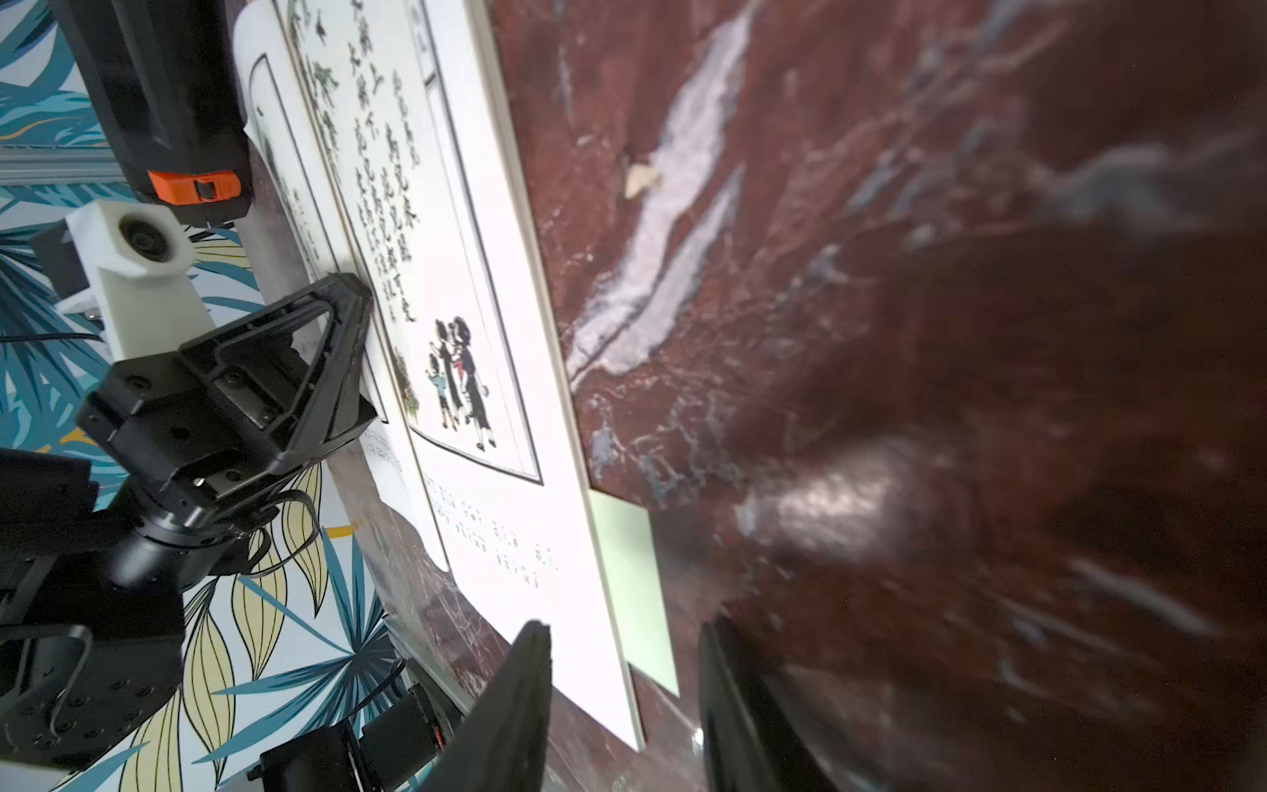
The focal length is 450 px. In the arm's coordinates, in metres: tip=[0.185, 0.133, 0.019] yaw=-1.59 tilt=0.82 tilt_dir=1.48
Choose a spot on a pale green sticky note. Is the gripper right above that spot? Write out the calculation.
Pale green sticky note: pixel (634, 589)
Going straight down, the gripper lands at: (672, 603)
Gap right in the image: about -0.013 m
Gap up in the image: about -0.006 m, ignoring height (the point only appears above the landing spot because of the viewpoint)
Image right, in the arm's axes = (cos(yaw), sin(yaw)) = (cos(-1.59), sin(-1.59)) = (-0.019, -1.000)
Image up, in the arm's axes = (-sin(yaw), cos(yaw)) = (1.000, -0.019)
Move = gap right * image right + gap up * image up = -0.013 * (-0.019, -1.000) + (-0.006) * (1.000, -0.019) = (-0.006, 0.013) m
Target = tip + move = (0.185, 0.133) + (-0.006, 0.013) = (0.179, 0.146) m
Distance to move = sqrt((-0.006)^2 + 0.013^2) = 0.014 m
Lined up (within 0.02 m)? 0.014 < 0.02, so yes
